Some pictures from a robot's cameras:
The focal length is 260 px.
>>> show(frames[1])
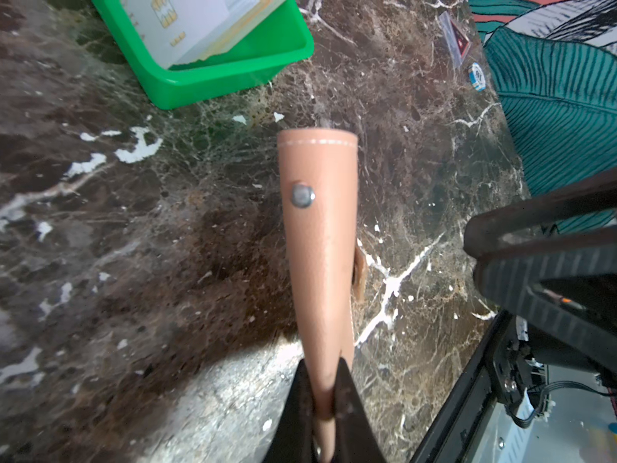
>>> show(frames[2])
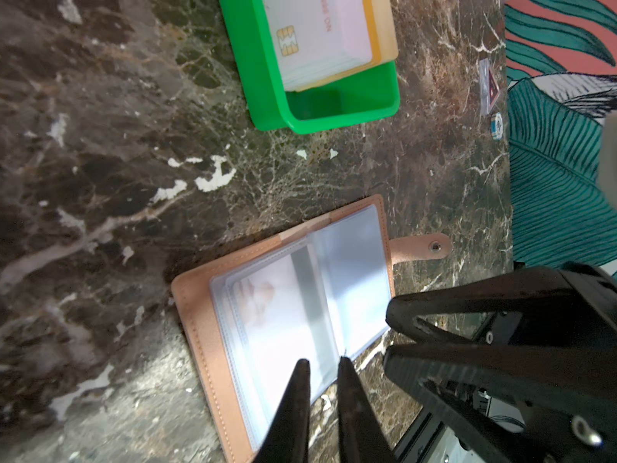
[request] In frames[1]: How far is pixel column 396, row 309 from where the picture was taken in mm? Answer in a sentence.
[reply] Seen from the camera, pixel column 396, row 309 lies at a depth of 213 millimetres.
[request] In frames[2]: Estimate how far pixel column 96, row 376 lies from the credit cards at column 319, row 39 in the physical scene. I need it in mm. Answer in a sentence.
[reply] Pixel column 96, row 376 lies at a distance from the credit cards at column 319, row 39 of about 167 millimetres.
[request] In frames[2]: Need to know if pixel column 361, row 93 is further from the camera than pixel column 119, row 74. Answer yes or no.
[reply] yes
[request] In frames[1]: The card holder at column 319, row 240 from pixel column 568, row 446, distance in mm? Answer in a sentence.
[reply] As the crow flies, the card holder at column 319, row 240 to pixel column 568, row 446 is 535 millimetres.
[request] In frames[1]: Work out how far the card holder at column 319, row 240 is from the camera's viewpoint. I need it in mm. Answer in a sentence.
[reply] Measured from the camera, the card holder at column 319, row 240 is 70 millimetres away.
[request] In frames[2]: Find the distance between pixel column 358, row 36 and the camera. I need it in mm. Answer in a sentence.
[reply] The z-distance from the camera to pixel column 358, row 36 is 131 millimetres.
